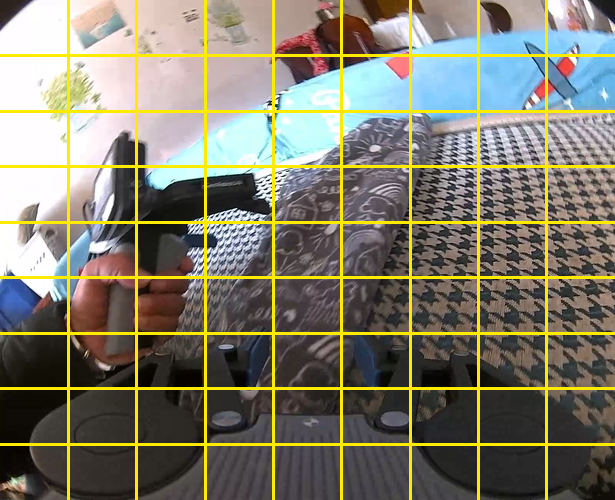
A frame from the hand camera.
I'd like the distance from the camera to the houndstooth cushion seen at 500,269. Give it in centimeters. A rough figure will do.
From the viewpoint of this photo, the houndstooth cushion seen at 500,269 is 20 centimeters away.
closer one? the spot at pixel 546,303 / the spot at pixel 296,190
Checking the spot at pixel 546,303 against the spot at pixel 296,190, the one with less depth is the spot at pixel 546,303.
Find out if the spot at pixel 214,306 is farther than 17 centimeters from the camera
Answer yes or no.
Yes
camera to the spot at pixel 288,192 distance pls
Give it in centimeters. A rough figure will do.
The photo places the spot at pixel 288,192 at a depth of 39 centimeters.
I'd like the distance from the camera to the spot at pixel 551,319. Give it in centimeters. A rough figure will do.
The distance between the camera and the spot at pixel 551,319 comes out to 15 centimeters.
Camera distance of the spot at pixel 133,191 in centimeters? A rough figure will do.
The spot at pixel 133,191 sits 19 centimeters from the camera.
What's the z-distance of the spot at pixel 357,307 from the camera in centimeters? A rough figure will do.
From the viewpoint of this photo, the spot at pixel 357,307 is 21 centimeters away.
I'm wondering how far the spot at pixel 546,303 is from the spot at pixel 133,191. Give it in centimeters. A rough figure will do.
The spot at pixel 133,191 and the spot at pixel 546,303 are 32 centimeters apart.
